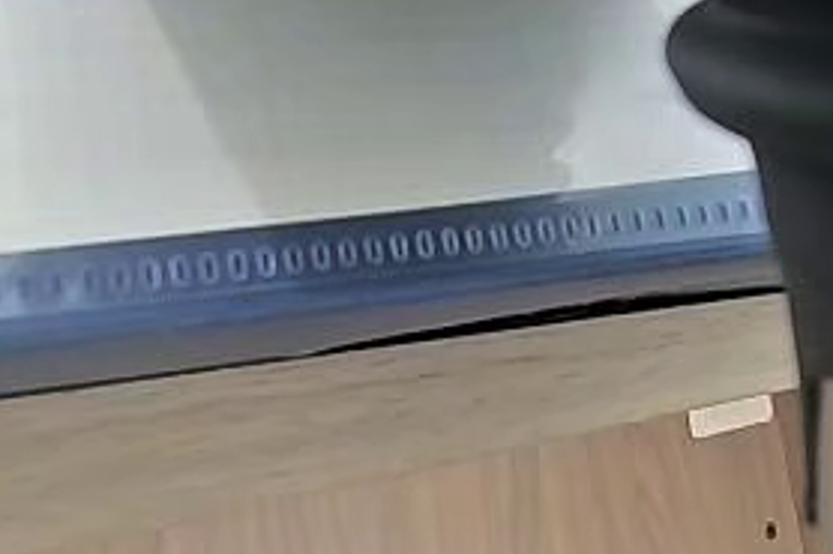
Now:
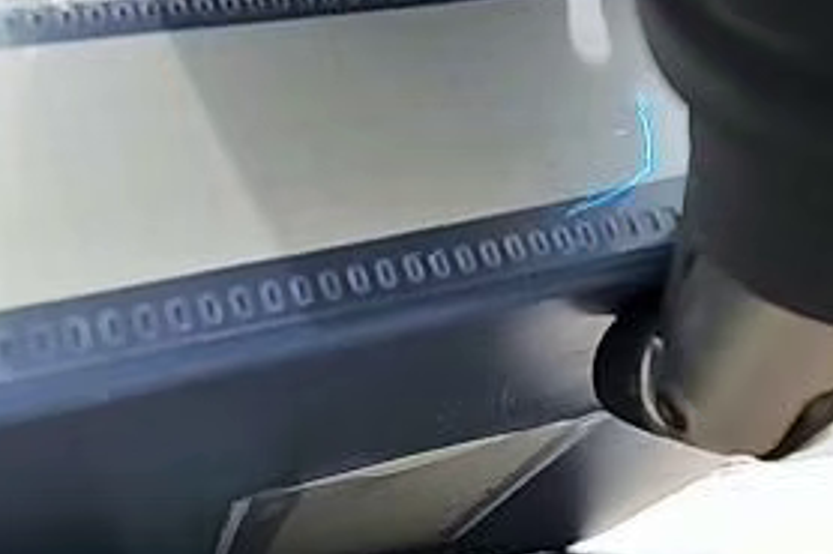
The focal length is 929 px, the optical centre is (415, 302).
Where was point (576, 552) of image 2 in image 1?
hidden
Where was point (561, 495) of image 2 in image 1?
hidden
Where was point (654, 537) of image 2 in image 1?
hidden
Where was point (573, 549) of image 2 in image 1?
hidden
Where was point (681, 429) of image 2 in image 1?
on the gripper
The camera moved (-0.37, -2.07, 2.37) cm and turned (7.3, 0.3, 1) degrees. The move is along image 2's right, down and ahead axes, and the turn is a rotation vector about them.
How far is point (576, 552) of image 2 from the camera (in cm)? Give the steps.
In image 1: hidden, so can't triangulate
Depth ≈ 19.7 cm
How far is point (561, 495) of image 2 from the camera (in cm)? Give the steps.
In image 1: hidden, so can't triangulate
Depth ≈ 16.6 cm
